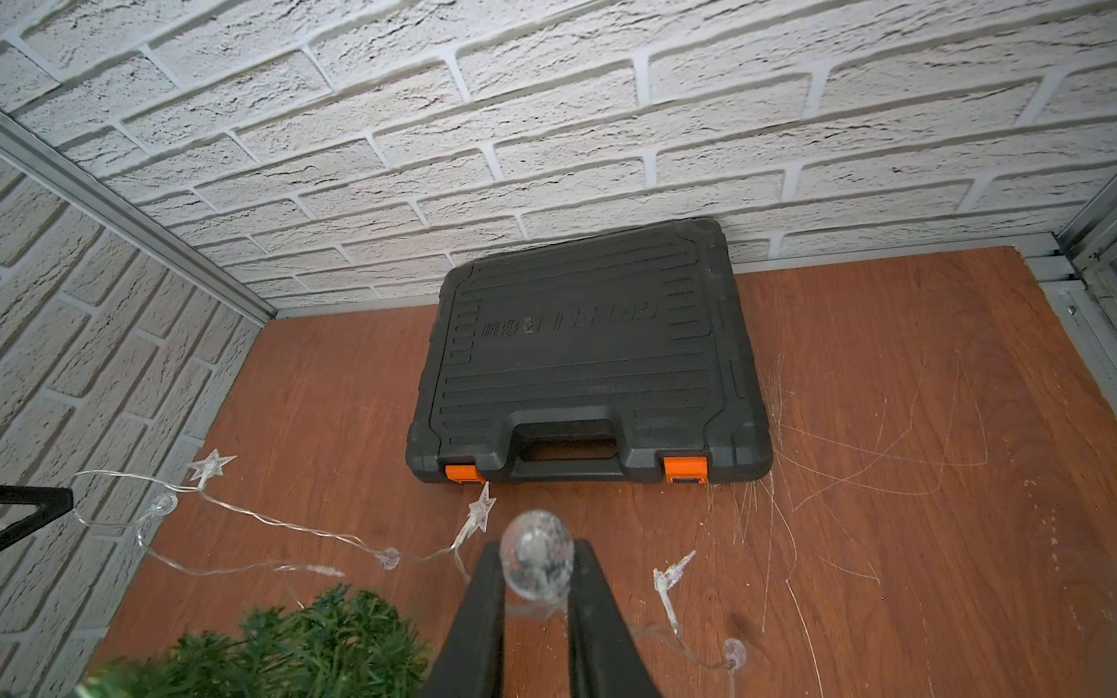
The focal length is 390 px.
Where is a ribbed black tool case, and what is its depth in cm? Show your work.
Pixel: (591, 371)
Edge pixels: (428, 352), (750, 350)
Size in the image = sqrt((750 - 428)^2 + (352 - 350)^2) = 322 px
True size: about 35.2 cm
Depth = focal length * true size / size in the image = 390 * 35.2 / 322 = 42.6 cm
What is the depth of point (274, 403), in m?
0.648
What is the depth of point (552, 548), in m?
0.096
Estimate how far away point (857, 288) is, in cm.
43.1
